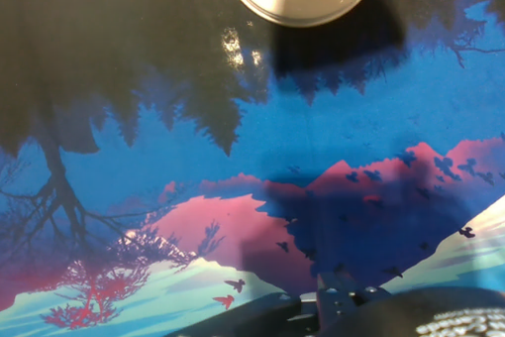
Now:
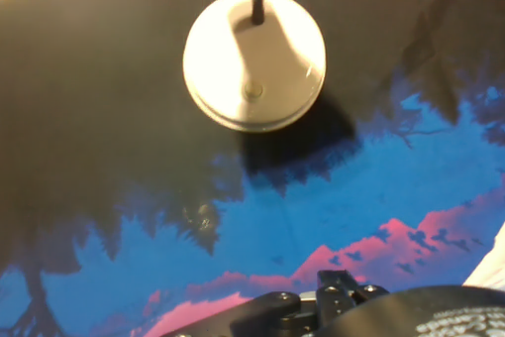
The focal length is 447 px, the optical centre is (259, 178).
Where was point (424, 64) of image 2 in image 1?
out of view
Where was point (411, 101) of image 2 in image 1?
[477, 10]
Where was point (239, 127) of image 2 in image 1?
[273, 19]
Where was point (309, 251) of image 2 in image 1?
[327, 164]
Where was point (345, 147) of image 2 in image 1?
[388, 56]
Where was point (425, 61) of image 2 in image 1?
out of view
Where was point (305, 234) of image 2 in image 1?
[326, 146]
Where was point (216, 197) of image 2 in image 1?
[238, 96]
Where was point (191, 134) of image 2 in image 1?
[219, 19]
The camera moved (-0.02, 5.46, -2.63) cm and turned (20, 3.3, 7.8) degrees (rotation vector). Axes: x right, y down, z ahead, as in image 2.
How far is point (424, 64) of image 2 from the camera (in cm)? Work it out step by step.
Match in image 1: out of view, so can't triangulate
Depth by eye ≈ 47.9 cm
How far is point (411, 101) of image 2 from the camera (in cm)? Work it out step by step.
Match in image 1: (477, 10)
Lens distortion: small
With the camera's turn undone = (477, 10) rotated by (-20, -3.3, -7.8) degrees = (419, 152)
Shift in y = 152 - 101 = 51 px
Pixels from centre = 152 - 178 = -26 px
Depth = (focal length · move down - pixels from centre · move ahead) / shift = (447 · 5.46 - (-26) · (-2.63)) / 51 = (2440.62 - 68.38) / 51 = 2372.24 / 51 = 46.5 cm
